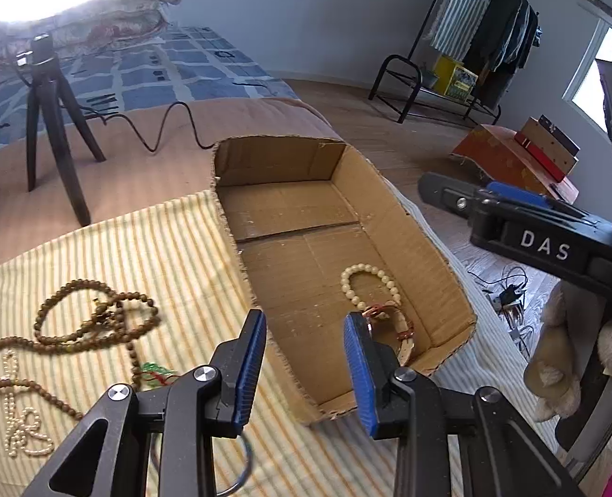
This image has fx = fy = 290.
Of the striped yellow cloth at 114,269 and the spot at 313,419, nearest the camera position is the spot at 313,419.
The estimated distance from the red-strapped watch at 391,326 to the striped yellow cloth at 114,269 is 0.259 m.
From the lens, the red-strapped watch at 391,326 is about 0.255 m away.
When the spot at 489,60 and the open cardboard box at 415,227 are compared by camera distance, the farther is the spot at 489,60.
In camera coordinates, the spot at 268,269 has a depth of 0.262 m.
